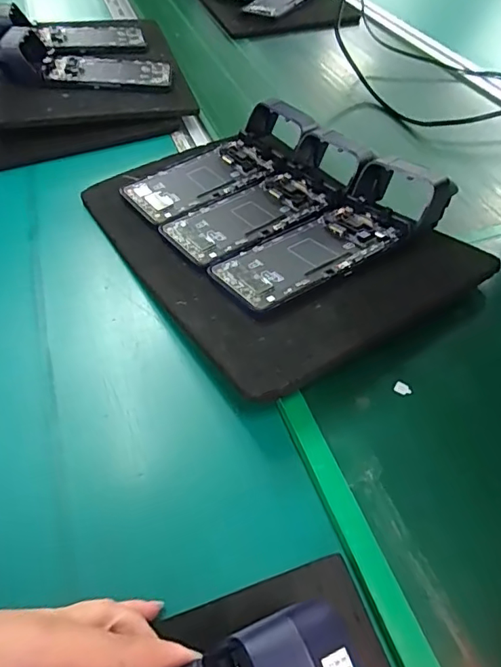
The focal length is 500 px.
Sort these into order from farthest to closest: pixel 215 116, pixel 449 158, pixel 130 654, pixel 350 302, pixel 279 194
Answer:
pixel 215 116 → pixel 449 158 → pixel 279 194 → pixel 350 302 → pixel 130 654

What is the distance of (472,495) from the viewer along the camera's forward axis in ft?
1.075

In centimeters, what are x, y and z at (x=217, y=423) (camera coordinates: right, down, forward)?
(-2.4, 6.4, 37.5)

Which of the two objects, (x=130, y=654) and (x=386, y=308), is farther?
(x=386, y=308)

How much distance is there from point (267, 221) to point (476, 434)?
24.7cm

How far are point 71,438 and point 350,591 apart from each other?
20.8 centimetres

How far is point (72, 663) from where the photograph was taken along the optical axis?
8.79 inches

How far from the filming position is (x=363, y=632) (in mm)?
281

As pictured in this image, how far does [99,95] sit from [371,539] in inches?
23.03

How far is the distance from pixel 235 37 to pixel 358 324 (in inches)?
27.02

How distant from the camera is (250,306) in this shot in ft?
1.245

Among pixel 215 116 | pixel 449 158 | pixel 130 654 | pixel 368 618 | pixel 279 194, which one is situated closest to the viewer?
pixel 130 654

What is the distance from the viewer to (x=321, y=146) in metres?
0.525

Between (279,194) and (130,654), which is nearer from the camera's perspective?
(130,654)

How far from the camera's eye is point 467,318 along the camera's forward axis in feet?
1.335

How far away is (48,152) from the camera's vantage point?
616 millimetres

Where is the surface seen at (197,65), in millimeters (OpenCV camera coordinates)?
(-92, -470, 836)

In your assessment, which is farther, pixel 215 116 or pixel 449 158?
pixel 215 116

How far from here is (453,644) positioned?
0.890 feet

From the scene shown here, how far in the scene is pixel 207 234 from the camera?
0.451 metres

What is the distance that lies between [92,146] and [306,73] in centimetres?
44.2

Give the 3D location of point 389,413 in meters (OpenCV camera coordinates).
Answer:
(0.095, 0.053, 0.354)

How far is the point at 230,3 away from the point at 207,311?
0.789 m
